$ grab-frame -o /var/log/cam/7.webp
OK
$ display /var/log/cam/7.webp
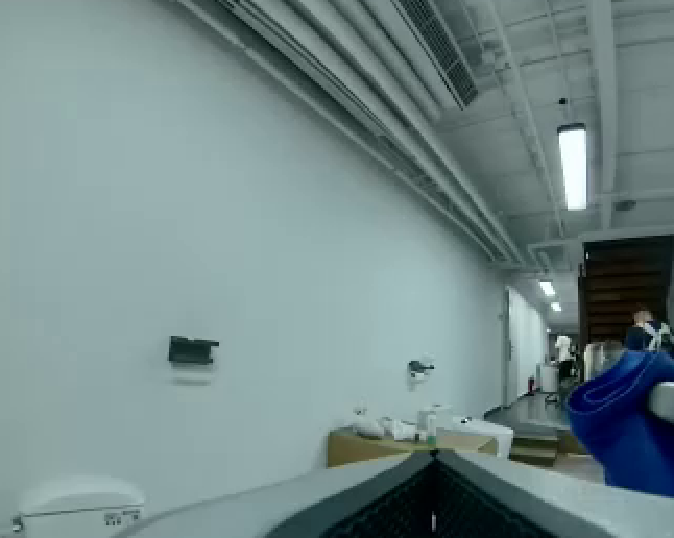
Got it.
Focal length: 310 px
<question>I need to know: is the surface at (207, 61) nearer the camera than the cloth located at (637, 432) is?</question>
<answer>no</answer>
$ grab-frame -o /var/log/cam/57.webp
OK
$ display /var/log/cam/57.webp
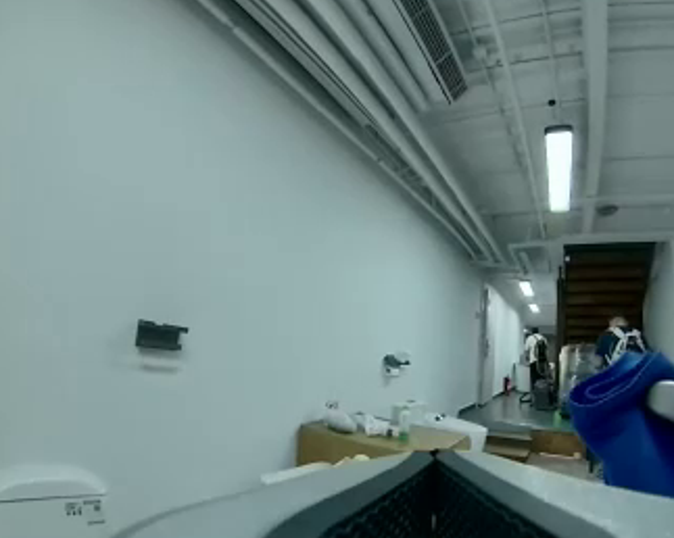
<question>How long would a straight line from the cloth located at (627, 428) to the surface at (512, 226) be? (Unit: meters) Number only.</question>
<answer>4.25</answer>
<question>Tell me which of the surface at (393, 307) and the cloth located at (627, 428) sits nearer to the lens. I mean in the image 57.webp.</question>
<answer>cloth located at (627, 428)</answer>
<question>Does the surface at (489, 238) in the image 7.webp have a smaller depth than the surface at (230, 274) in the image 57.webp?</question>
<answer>no</answer>
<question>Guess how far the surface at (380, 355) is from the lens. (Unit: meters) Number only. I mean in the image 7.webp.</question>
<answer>2.18</answer>
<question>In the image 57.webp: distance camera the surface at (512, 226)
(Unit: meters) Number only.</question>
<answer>3.75</answer>
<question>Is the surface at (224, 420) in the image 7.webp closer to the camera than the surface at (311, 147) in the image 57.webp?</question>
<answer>yes</answer>
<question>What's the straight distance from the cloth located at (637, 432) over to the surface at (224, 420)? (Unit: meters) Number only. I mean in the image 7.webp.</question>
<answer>1.52</answer>
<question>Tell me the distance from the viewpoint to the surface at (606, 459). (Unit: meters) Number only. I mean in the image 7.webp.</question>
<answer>0.13</answer>
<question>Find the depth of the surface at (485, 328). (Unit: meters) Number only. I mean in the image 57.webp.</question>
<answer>4.47</answer>
